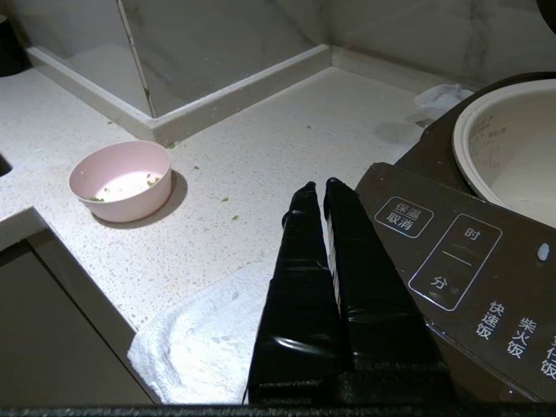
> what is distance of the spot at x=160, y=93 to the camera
I'd say 559 mm.
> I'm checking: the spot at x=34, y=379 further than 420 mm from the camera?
yep
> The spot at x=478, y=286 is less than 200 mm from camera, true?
yep
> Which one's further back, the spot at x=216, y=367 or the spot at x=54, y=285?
It's the spot at x=54, y=285.
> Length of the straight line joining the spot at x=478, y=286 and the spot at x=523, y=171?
About 280 mm, straight-line.
